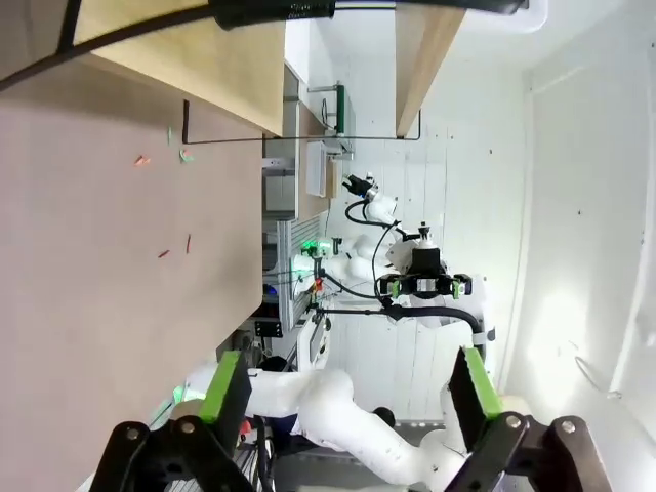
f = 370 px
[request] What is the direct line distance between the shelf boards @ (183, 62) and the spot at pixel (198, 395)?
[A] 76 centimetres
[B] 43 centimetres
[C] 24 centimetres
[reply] A
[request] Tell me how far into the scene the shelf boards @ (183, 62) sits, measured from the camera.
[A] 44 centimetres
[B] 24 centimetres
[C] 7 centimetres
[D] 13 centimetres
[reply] B
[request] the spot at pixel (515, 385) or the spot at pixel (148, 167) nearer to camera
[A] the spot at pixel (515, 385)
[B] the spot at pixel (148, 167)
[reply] B
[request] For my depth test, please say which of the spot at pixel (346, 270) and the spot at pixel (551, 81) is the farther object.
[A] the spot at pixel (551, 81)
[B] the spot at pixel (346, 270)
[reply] A
